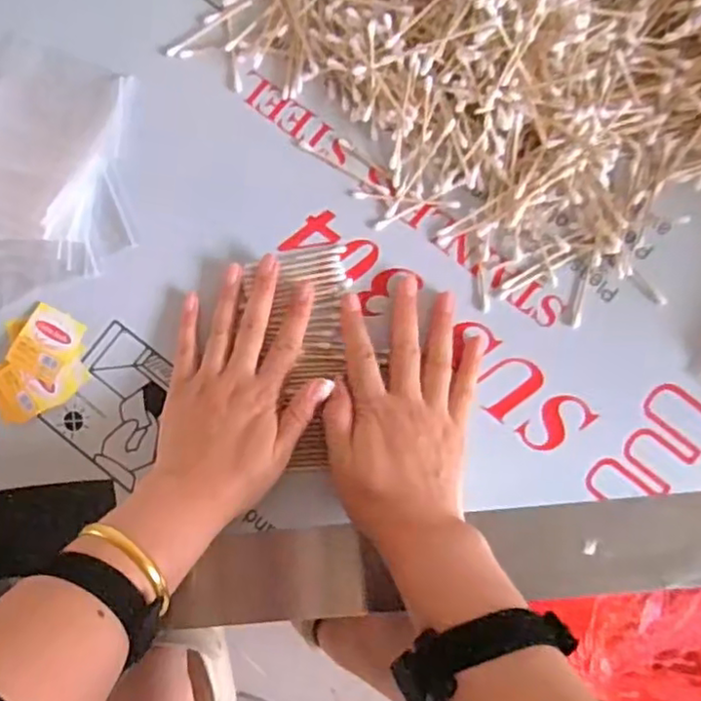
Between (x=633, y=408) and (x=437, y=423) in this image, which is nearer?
(x=437, y=423)

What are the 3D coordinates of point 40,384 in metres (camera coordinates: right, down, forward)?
(-0.219, 0.024, 0.428)

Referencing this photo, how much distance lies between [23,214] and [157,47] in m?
0.158

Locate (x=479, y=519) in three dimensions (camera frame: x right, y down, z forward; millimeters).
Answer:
(84, 117, 461)

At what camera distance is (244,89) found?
491mm

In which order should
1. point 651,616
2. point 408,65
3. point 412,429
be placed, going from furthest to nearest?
point 651,616
point 408,65
point 412,429

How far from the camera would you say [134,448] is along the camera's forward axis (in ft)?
1.428

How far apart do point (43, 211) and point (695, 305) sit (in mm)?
445

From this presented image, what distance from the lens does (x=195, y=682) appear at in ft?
1.815

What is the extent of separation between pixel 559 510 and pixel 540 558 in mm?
35

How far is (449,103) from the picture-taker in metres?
0.482

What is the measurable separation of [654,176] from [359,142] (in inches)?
7.71

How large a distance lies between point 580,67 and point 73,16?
0.353 meters

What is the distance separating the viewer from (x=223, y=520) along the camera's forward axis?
1.251 feet

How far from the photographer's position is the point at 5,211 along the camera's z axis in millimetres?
440

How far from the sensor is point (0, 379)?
0.424 m

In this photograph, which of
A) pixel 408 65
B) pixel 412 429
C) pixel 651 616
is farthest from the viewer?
pixel 651 616

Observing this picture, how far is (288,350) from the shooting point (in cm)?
43.9

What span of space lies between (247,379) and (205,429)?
46 mm

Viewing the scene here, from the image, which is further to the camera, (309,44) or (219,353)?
(309,44)

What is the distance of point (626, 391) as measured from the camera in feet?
1.618

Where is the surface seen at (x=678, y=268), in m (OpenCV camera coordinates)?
(0.208, -0.049, 0.494)
